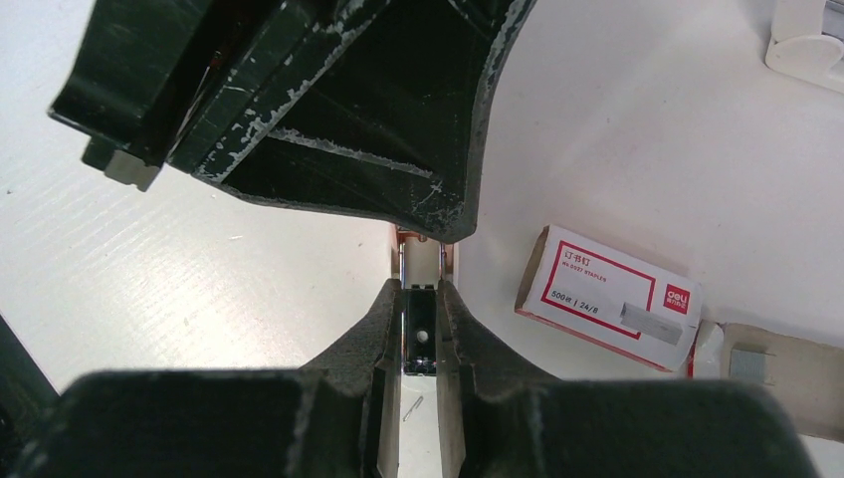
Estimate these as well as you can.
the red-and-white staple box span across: 4 cm
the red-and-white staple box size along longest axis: 7 cm
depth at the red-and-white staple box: 17 cm
